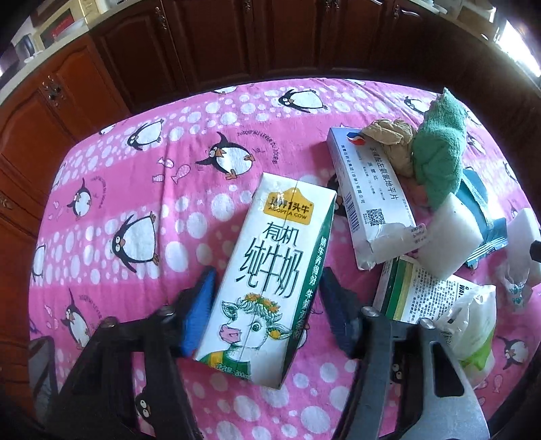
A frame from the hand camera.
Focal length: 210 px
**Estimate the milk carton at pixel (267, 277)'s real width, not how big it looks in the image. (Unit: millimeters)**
46 millimeters.

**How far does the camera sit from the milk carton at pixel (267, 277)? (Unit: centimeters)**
10.1 centimeters.

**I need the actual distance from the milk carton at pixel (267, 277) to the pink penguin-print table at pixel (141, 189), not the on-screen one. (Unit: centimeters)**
15.2 centimeters.

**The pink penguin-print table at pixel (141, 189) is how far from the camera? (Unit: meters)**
0.173 meters.

